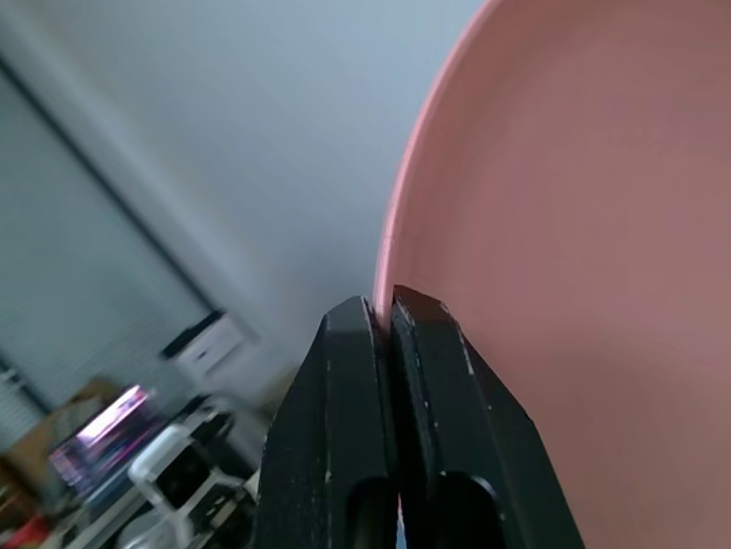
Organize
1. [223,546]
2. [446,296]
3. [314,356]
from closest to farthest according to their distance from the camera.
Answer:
[314,356] < [446,296] < [223,546]

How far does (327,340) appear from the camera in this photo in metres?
0.076

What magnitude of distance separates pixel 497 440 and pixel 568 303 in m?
0.065

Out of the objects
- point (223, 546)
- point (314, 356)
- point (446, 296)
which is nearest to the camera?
point (314, 356)

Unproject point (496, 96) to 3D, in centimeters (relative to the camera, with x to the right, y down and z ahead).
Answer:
(2.7, -3.7, 11.2)

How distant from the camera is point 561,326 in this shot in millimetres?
120

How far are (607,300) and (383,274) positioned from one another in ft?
0.206

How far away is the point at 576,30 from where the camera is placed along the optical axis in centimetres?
11.9

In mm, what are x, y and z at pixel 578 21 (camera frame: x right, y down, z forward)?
(46, -55, 118)

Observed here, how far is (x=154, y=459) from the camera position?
0.360 m

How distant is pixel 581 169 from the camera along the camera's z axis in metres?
0.124

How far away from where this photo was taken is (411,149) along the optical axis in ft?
0.306

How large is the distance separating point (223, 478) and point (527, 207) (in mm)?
349

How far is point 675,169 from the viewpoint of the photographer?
132 mm

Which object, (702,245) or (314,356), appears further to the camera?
(702,245)

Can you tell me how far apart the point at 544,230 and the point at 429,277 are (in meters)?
0.032

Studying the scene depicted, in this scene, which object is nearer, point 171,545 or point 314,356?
point 314,356

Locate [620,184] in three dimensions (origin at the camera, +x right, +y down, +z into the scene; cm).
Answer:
(5.9, -2.1, 12.7)

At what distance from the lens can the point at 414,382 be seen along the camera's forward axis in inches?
2.82

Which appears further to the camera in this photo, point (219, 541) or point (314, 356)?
point (219, 541)

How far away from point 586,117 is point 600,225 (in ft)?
0.081

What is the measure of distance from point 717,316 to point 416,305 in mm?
90

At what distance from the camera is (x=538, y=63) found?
0.117 meters
